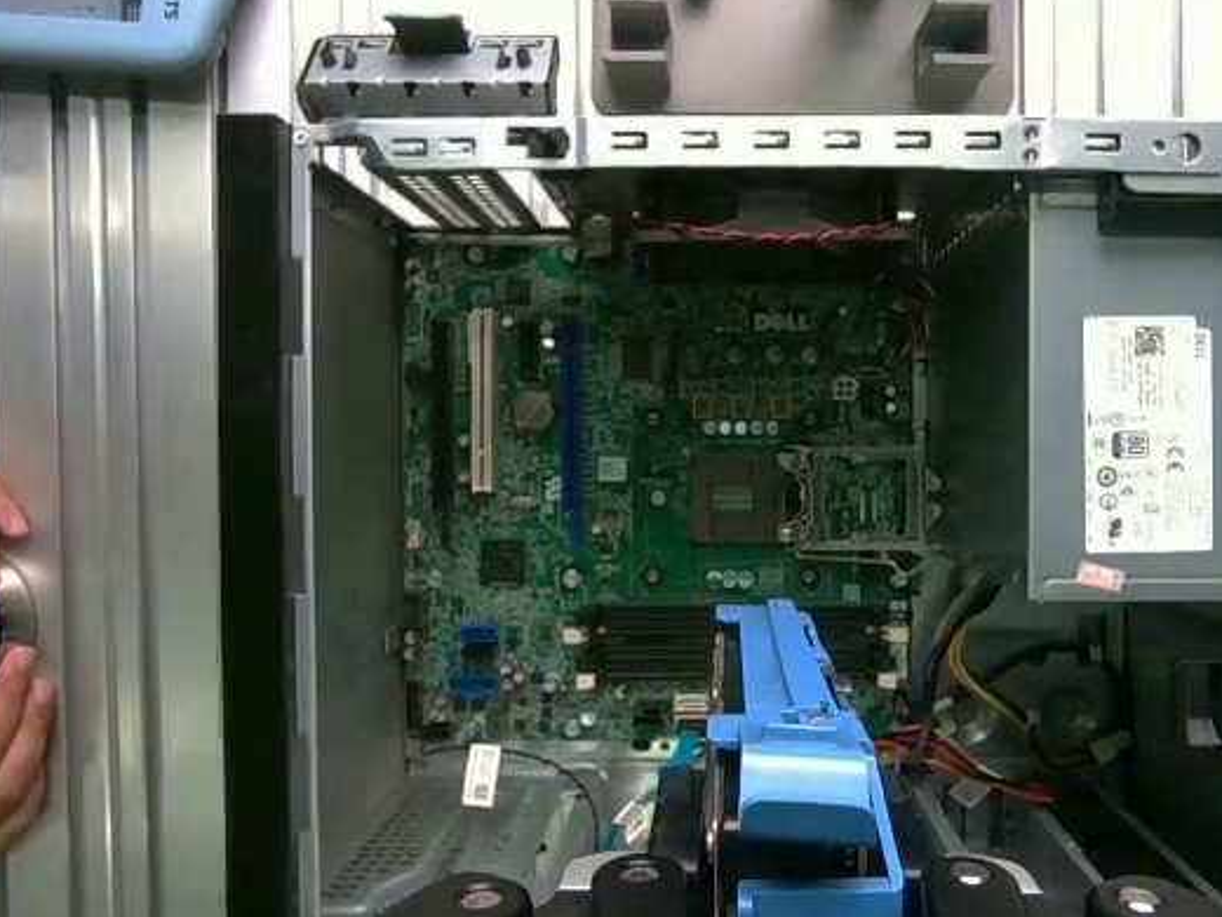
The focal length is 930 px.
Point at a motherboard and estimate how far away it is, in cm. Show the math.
Pixel: (647, 447)
Endpoints: (405, 492), (934, 492)
Span in the image = 934 - 405 = 529 px
Real span ~ 24.9 cm
Depth = focal length * real span / span in the image = 930 * 24.9 / 529 = 43.8 cm
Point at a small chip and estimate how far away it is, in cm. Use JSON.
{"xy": [501, 556], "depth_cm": 44.4}
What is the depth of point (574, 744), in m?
0.449
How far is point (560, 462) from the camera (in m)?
0.440
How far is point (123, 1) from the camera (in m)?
0.427
